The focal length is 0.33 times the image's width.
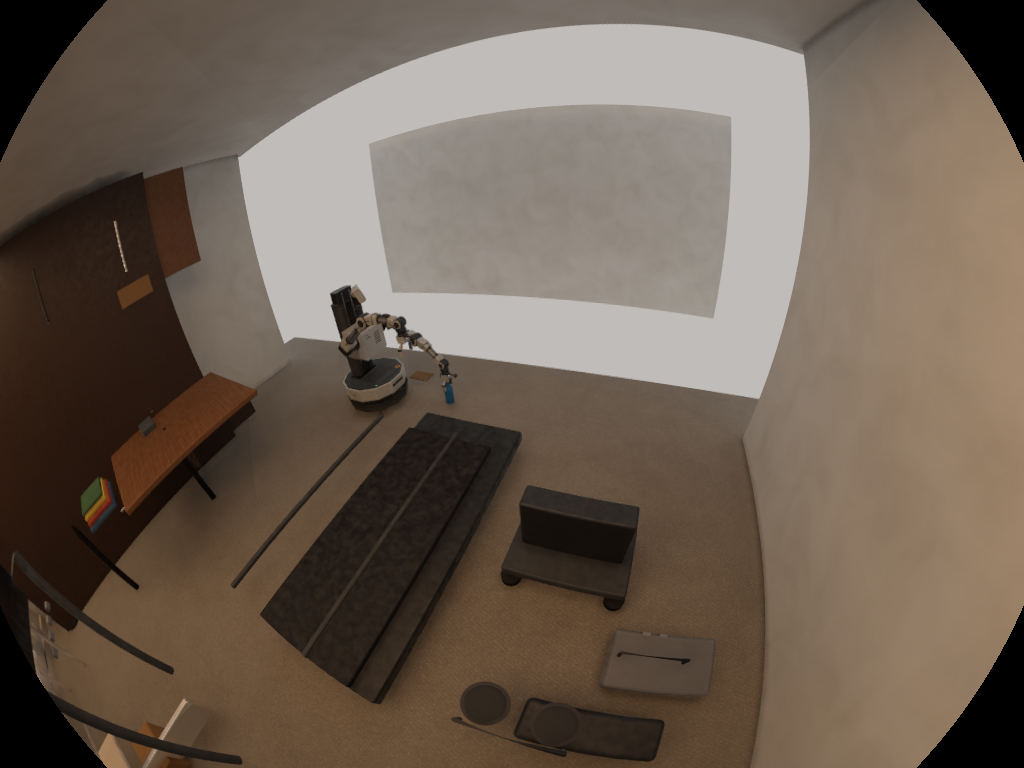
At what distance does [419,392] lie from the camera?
2914 mm

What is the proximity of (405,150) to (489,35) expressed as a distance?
3451 millimetres

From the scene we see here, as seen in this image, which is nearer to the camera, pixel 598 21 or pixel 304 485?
pixel 598 21

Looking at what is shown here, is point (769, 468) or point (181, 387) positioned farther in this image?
point (181, 387)

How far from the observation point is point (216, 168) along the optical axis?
2.019 m

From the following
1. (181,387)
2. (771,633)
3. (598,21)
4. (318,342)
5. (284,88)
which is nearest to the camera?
(771,633)

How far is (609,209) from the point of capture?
3708 mm

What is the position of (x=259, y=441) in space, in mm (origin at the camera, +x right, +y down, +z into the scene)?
(-2285, 520, 2417)

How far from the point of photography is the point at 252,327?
3047 millimetres

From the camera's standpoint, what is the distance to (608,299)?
14.394ft

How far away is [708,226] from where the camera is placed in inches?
131.52

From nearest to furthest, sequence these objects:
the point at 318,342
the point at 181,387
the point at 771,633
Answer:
the point at 771,633, the point at 181,387, the point at 318,342

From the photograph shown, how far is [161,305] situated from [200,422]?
3.976 feet

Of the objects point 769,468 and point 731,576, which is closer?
point 731,576

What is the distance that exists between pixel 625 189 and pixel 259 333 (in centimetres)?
473.3

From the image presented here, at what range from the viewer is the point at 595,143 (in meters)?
3.279

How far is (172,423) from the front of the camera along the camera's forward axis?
149.5cm

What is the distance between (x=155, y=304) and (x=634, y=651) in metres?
3.821

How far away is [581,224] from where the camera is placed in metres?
3.946

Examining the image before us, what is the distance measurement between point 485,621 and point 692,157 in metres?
4.713

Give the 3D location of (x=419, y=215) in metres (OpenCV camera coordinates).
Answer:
(-1.427, -2.600, 4.611)

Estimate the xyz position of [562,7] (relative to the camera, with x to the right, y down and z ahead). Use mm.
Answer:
(258, -1926, 918)

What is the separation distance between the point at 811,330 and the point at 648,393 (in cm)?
153.8
